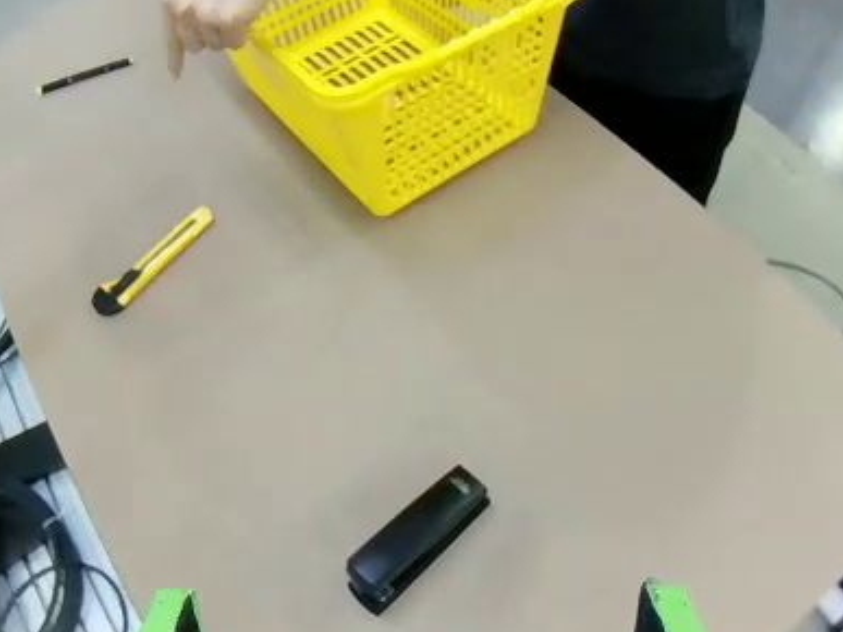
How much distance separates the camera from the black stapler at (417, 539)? 21 in
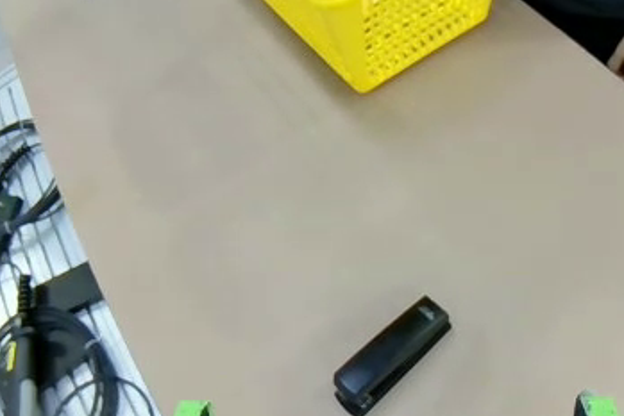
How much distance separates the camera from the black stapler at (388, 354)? 21 in
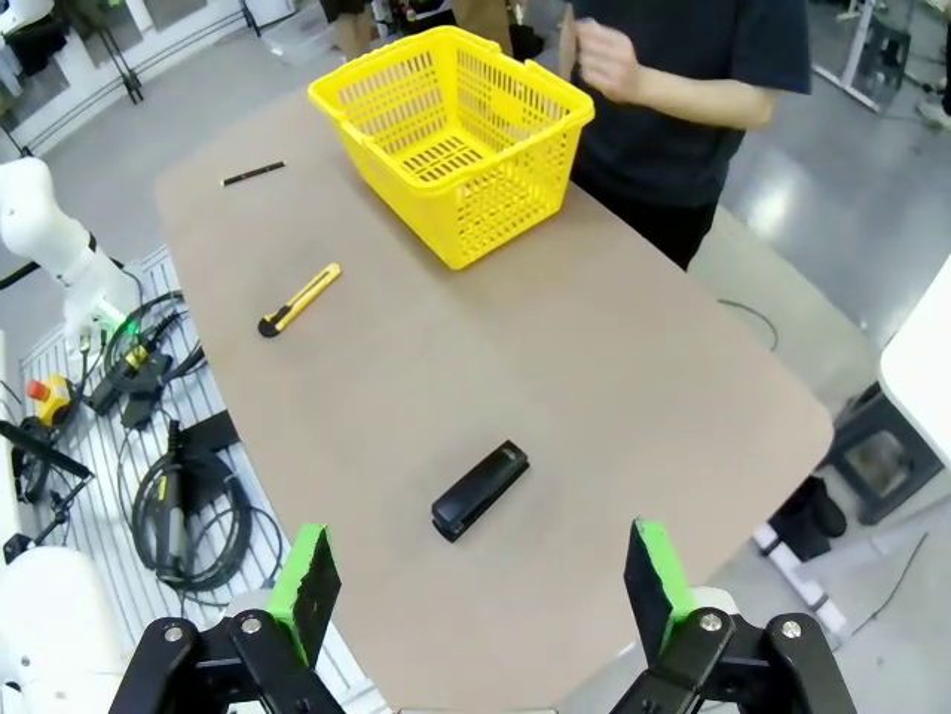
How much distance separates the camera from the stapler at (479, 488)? 21 in
